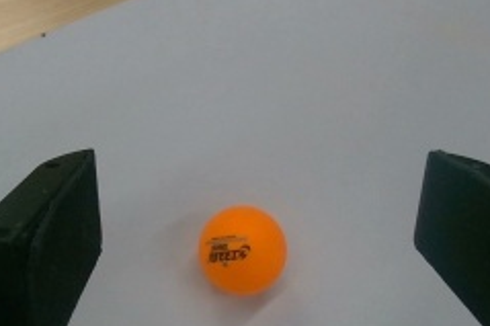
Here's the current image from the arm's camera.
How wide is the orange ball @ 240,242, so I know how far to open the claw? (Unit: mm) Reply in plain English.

The real-world width of the orange ball @ 240,242 is close to 38 millimeters.

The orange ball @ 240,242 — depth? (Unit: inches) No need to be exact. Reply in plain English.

The orange ball @ 240,242 lies at roughly 7 inches from the camera.

